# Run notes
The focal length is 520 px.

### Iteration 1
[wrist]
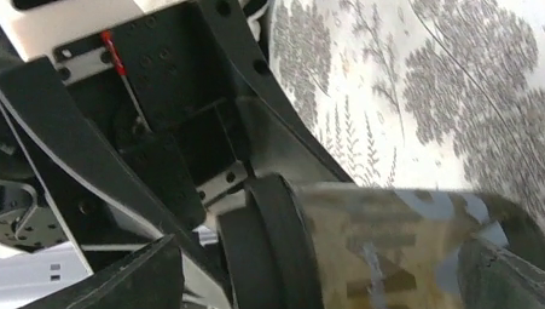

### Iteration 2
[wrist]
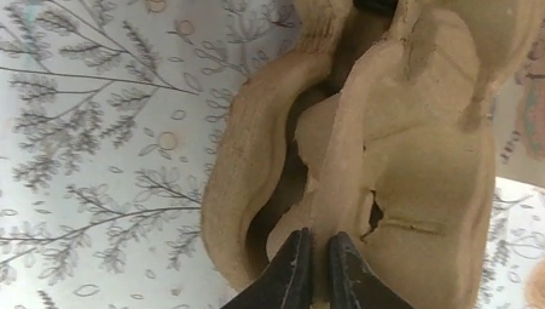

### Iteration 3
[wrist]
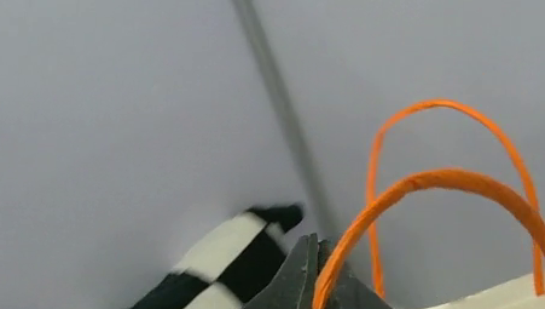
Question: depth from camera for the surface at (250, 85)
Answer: 102.4 cm

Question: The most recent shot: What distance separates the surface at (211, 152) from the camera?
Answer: 100.1 cm

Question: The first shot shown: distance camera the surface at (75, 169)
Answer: 19.8 cm

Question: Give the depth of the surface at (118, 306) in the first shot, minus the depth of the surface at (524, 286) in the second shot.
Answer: -20.6 cm

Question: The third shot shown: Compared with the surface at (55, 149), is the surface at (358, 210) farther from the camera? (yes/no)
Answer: yes

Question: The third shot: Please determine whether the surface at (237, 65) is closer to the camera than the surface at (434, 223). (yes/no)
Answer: no

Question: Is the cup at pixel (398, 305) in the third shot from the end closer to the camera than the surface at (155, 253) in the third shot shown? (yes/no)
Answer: yes

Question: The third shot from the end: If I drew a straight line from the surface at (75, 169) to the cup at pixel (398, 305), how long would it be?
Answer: 12.5 cm

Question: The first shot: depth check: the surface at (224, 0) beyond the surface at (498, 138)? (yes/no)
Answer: yes

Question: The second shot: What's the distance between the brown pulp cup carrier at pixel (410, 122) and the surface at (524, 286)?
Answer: 20.9 cm

